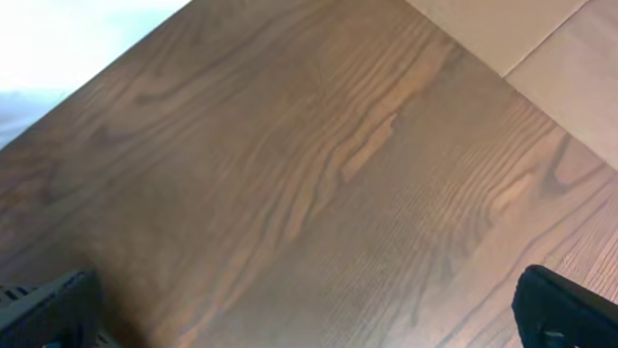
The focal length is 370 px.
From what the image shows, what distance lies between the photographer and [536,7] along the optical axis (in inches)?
16.59

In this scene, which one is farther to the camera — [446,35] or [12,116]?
[446,35]

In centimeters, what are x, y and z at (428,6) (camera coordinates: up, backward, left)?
(25.0, -53.4, -17.8)

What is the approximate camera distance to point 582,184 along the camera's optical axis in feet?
1.627

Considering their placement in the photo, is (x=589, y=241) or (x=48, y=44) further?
(x=589, y=241)

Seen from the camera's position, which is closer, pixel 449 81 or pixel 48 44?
pixel 48 44

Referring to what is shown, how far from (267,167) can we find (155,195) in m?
0.147

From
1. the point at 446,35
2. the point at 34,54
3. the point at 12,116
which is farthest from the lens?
the point at 446,35

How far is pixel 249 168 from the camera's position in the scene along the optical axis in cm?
48.5

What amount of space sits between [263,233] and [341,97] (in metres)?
0.216

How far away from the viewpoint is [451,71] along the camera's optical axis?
528 millimetres

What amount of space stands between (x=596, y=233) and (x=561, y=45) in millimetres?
254

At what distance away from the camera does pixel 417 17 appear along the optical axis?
0.548 metres

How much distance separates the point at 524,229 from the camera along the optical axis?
18.85 inches

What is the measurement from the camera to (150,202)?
470mm

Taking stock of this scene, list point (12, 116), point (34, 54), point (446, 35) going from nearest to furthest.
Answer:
1. point (34, 54)
2. point (12, 116)
3. point (446, 35)

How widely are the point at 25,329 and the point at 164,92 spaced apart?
1.589 ft

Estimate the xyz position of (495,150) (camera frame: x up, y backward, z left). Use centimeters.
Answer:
(3.3, -50.3, -26.1)

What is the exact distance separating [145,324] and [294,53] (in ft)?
1.322

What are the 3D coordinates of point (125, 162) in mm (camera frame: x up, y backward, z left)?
(15, -481, 240)

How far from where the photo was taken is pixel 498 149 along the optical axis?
0.503 metres

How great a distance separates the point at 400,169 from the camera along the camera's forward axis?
492mm

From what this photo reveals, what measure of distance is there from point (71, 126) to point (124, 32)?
14.6cm
